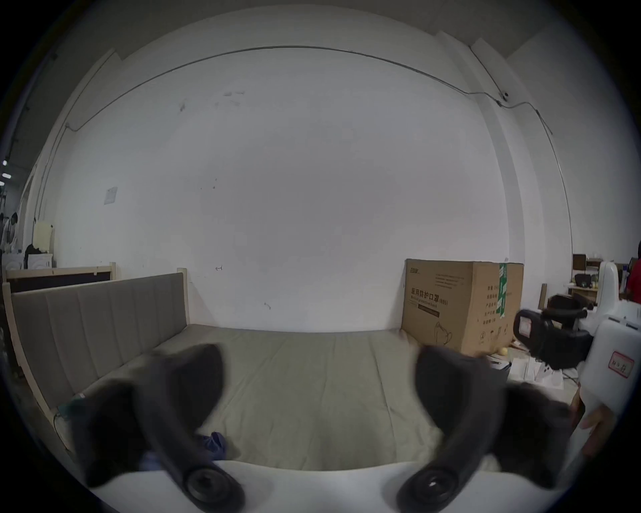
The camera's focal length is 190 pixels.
In camera coordinates, point 222,258 has a depth of 112.7 cm.
The z-distance from the camera to point 275,124 is 114.9 cm.
The distance separating point 222,258 and point 275,124 is roughly 103.2 cm.
From the lens, point 443,176 is about 126.7 cm away.
Point 179,224 sits 109.1 cm from the camera.
